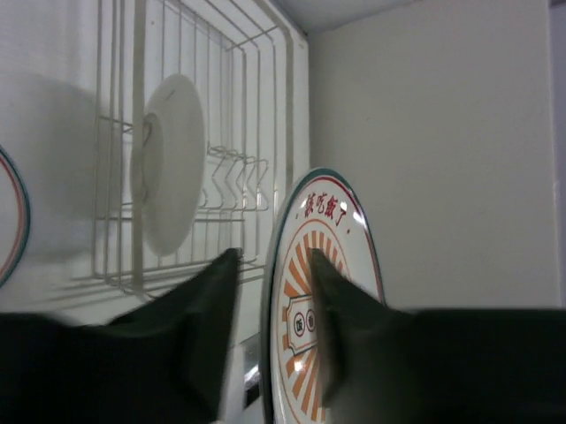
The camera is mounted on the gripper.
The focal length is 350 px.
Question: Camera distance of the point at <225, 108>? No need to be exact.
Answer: Along the camera's viewing axis, the point at <225, 108> is 569 mm out.

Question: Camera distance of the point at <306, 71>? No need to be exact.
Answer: Along the camera's viewing axis, the point at <306, 71> is 902 mm out.

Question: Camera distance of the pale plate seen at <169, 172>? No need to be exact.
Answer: Along the camera's viewing axis, the pale plate seen at <169, 172> is 295 mm out.

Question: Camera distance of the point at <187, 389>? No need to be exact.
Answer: Along the camera's viewing axis, the point at <187, 389> is 74 mm out.

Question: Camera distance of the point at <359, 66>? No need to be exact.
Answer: Along the camera's viewing axis, the point at <359, 66> is 910 mm out.

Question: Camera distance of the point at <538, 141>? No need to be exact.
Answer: Along the camera's viewing axis, the point at <538, 141> is 712 mm out.

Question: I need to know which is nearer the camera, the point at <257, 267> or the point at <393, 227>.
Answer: In this photo, of the point at <257, 267> and the point at <393, 227>, the one closer to the camera is the point at <257, 267>.

